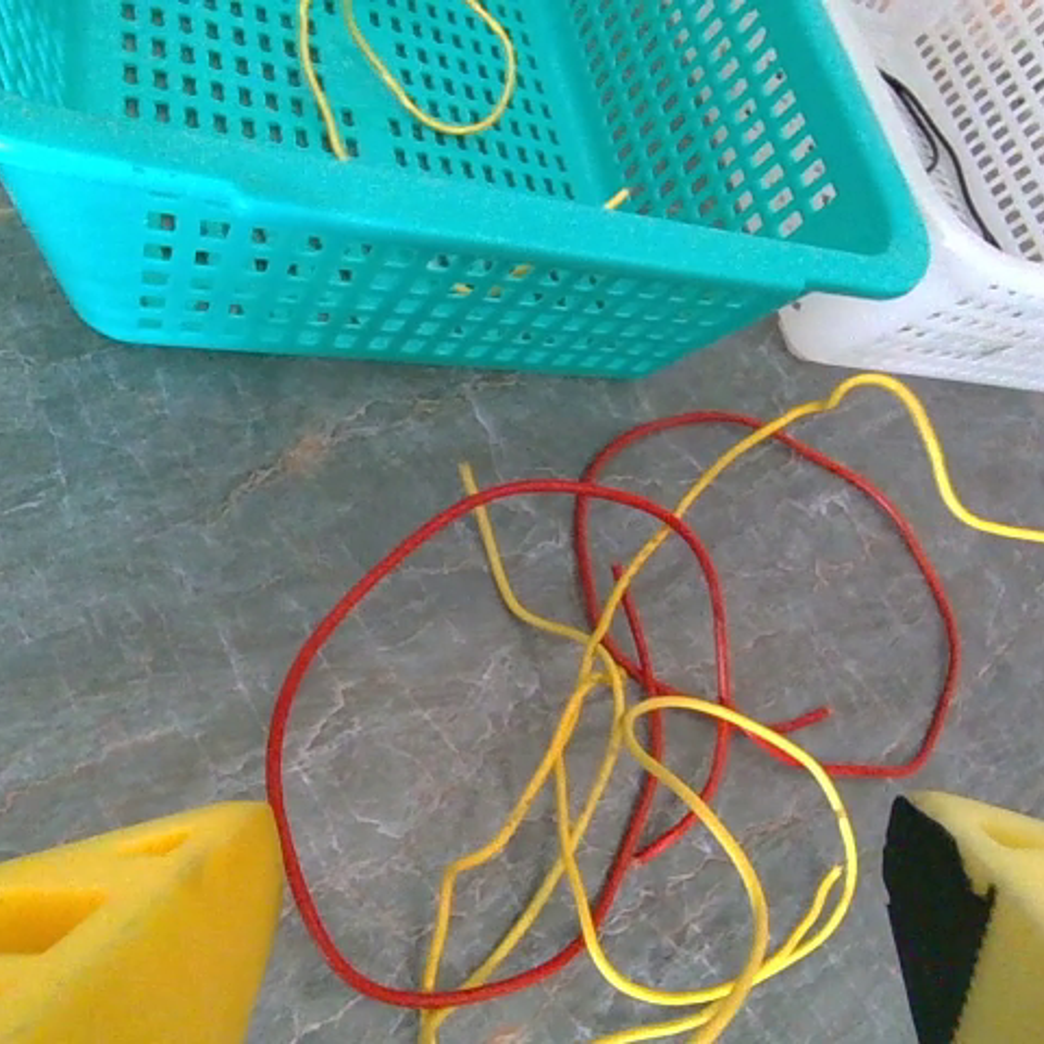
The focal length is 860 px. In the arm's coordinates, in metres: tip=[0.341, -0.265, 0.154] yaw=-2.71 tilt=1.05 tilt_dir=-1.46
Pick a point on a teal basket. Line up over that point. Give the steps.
Teal basket: pixel (151, 135)
Spot straight below the gripper: (309, 929)
Offset right in the image ~ -0.068 m
Offset up in the image ~ 0.117 m
Image right, in the arm's axes = (cos(yaw), sin(yaw)) = (cos(-2.71), sin(-2.71)) = (-0.908, -0.418)
Image up, in the arm's axes = (-sin(yaw), cos(yaw)) = (0.418, -0.908)
Move = offset right * image right + offset up * image up = -0.068 * (-0.908, -0.418) + 0.117 * (0.418, -0.908) = (0.111, -0.078) m
Target = tip + move = (0.341, -0.265) + (0.111, -0.078) = (0.452, -0.343) m
Length of the move = sqrt(0.111**2 + (-0.078)**2) = 0.136 m
Lined up before moving (within 0.02 m)? 0.136 >= 0.02, so no
